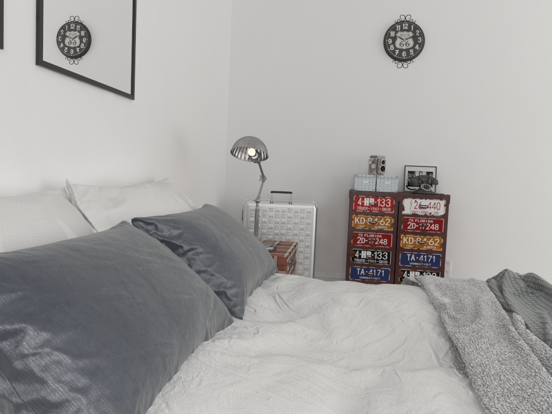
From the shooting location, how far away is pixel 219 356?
44.8 inches

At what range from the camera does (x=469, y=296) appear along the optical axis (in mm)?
1949

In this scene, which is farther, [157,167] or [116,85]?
[157,167]

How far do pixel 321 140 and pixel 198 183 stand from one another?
1193 mm

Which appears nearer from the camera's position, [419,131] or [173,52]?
[173,52]

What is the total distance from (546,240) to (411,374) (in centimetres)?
319

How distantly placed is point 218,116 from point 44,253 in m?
3.00

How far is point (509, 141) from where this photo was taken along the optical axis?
12.5 ft

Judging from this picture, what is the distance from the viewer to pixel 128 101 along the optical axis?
2.24 metres

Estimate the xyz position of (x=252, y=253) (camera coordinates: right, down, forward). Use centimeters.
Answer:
(-10, 19, 194)

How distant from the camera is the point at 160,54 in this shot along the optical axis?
260 cm

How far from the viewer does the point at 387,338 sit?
1569 millimetres

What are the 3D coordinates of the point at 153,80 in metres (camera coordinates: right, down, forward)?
(-0.64, -0.67, 2.52)

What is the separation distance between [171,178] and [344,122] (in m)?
1.73

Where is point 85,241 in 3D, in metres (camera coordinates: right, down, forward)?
(-0.44, 0.08, 1.11)

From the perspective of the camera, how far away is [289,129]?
13.3ft

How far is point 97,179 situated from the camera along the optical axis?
2.00 m

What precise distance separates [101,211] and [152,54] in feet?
3.83

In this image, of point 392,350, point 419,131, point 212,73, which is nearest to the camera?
point 392,350

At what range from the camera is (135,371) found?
2.76ft

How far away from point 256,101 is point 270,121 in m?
0.21

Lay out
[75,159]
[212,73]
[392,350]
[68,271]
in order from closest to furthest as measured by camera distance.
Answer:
[68,271]
[392,350]
[75,159]
[212,73]

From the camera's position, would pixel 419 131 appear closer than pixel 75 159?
No
